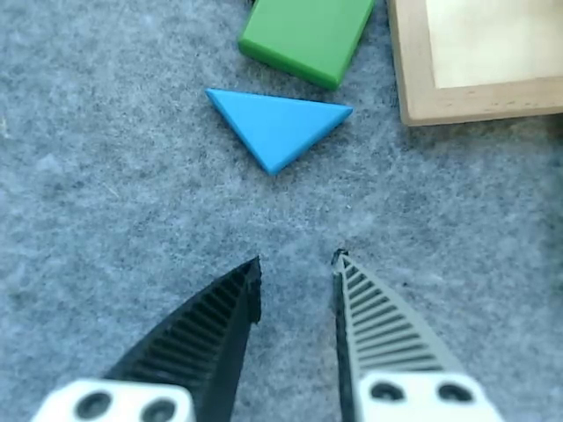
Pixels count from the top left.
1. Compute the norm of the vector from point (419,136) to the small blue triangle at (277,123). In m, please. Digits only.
0.047
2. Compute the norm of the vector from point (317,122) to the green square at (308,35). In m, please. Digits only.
0.026
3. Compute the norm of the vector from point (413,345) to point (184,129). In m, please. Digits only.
0.093
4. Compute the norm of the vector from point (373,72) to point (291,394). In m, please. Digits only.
0.106
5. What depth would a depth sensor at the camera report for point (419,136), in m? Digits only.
0.130
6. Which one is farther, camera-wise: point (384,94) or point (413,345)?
point (384,94)
